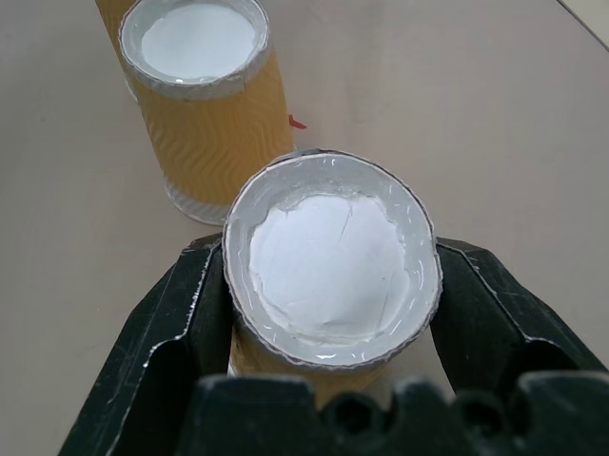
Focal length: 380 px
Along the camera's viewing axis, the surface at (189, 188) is 0.17 metres out.
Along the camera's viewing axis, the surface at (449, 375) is 0.08 metres out.
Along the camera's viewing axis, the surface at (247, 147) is 0.15 metres out.
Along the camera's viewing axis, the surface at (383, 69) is 0.24 metres out.
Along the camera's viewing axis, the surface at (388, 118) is 0.22 metres out.
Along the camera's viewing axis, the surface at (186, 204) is 0.18 metres out.
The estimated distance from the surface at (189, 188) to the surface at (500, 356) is 0.14 metres.
